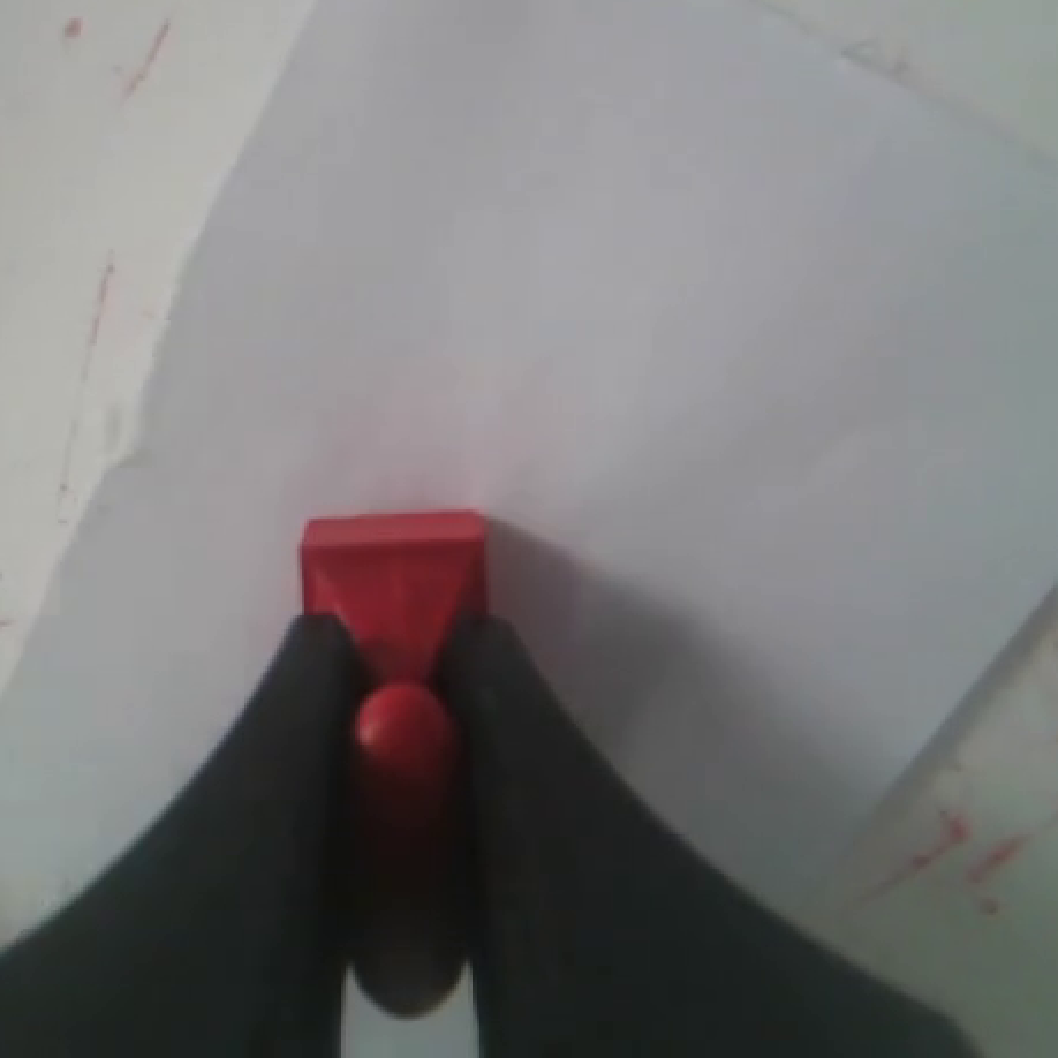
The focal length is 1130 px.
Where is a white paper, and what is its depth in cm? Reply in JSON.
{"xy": [623, 323], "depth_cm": 13.6}
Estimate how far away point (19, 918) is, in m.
0.174
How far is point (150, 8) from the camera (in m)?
0.151
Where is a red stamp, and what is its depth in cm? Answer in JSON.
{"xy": [393, 586], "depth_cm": 11.7}
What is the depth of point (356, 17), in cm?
14.2
